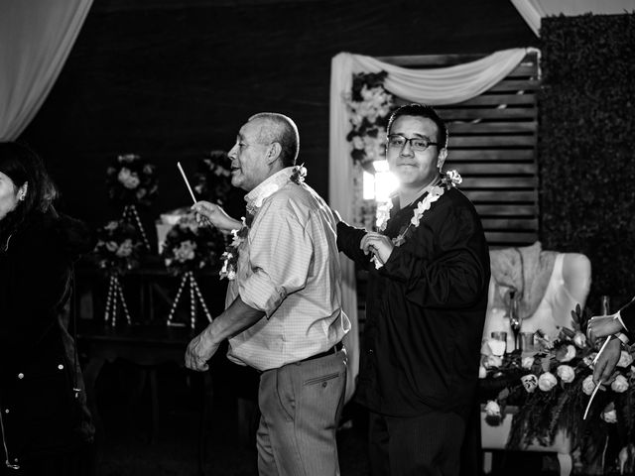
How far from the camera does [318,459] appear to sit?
2744 mm

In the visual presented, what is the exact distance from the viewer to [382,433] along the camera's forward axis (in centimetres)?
274

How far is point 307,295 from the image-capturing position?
278cm

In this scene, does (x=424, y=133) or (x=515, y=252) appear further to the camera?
(x=515, y=252)

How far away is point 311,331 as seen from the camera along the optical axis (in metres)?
2.77

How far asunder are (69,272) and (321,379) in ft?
2.86

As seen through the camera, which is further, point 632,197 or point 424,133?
point 632,197

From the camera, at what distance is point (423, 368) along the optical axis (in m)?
2.62

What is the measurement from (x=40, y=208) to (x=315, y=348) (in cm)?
97

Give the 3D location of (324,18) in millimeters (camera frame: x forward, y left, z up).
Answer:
(6484, -57, 1681)

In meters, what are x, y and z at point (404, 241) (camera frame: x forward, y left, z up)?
(2.71, -0.28, -0.01)

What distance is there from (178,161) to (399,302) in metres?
4.35

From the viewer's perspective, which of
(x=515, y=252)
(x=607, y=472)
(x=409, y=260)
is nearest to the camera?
(x=409, y=260)

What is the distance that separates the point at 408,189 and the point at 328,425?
2.70 ft

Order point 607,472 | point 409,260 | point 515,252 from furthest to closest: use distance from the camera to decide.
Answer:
point 515,252
point 607,472
point 409,260

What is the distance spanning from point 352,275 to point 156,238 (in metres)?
1.85

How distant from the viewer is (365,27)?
6.41 m

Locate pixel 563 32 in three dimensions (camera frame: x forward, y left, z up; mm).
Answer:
(5785, -1675, 1405)

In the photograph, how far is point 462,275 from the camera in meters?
2.55

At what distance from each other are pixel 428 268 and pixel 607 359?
80cm

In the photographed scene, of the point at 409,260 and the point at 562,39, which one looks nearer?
the point at 409,260

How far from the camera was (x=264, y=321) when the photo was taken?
278 centimetres

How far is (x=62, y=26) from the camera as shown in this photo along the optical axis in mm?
6469
